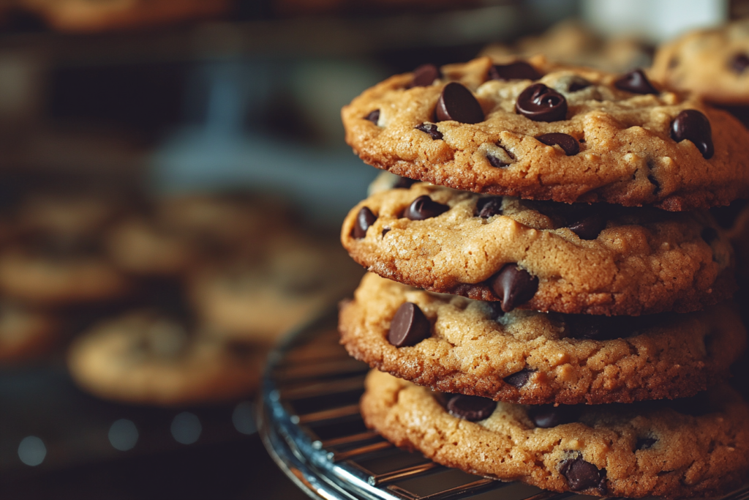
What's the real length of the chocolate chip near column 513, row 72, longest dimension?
around 12 mm

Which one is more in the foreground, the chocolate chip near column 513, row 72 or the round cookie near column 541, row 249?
The round cookie, it seems.

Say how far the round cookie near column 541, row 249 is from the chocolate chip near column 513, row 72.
Approximately 50 mm.

